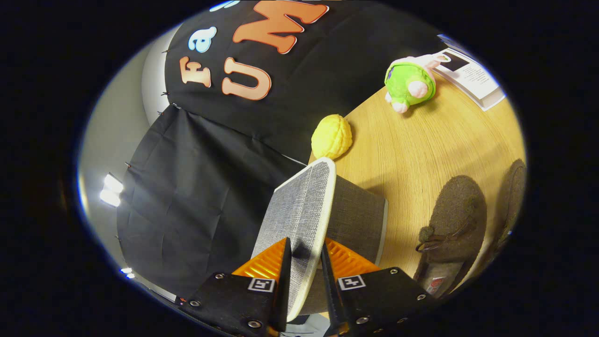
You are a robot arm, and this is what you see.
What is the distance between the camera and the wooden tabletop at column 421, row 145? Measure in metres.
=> 0.23 m
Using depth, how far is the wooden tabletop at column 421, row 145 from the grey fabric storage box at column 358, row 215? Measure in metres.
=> 0.21 m
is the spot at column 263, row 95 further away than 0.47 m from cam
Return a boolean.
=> true
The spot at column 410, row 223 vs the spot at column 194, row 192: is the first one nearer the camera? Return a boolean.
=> true
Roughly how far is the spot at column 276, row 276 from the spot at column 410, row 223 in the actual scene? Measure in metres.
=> 0.24 m
